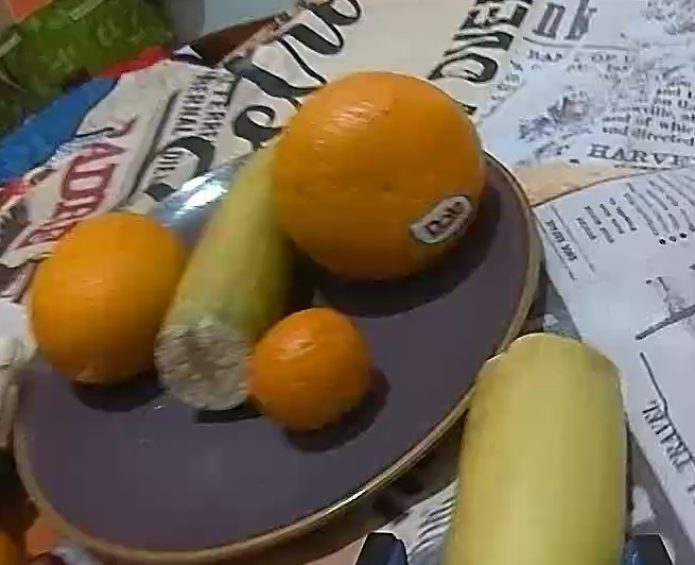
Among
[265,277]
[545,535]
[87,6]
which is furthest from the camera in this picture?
[87,6]

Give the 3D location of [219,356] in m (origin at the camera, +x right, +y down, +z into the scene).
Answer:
(-0.037, 0.020, 0.188)

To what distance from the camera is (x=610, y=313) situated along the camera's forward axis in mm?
179

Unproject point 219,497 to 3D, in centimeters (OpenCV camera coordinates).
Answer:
(-3.8, 5.9, 17.8)

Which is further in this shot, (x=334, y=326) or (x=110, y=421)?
(x=110, y=421)

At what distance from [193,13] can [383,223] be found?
5.711 feet

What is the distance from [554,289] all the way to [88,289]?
15.0cm

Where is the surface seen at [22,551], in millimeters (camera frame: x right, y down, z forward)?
(-117, 83, 194)

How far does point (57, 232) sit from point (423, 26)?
0.261 metres

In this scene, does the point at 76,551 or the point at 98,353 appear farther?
the point at 98,353

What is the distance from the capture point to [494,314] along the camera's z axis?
18.0 centimetres

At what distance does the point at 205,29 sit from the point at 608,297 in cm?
177.3

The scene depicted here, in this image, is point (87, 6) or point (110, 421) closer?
point (110, 421)

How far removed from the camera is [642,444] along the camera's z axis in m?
0.145

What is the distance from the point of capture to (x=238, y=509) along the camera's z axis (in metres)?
0.170

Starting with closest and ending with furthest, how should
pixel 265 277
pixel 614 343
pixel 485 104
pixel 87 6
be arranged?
1. pixel 614 343
2. pixel 265 277
3. pixel 485 104
4. pixel 87 6

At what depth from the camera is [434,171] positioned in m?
0.190

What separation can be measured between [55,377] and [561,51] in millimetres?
314

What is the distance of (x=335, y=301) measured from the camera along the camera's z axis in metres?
0.223

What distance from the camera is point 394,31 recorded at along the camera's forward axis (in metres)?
0.430

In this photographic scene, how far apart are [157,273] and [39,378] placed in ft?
0.234

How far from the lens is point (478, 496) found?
0.394 ft

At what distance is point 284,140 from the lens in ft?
0.665
